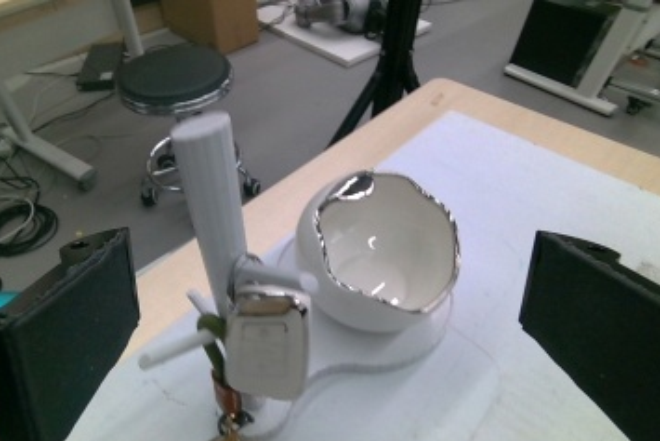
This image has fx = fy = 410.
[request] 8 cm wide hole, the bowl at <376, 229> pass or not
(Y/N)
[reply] N
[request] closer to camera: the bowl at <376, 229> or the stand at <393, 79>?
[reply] the bowl
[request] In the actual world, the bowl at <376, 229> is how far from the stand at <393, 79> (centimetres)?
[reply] 114.9 cm
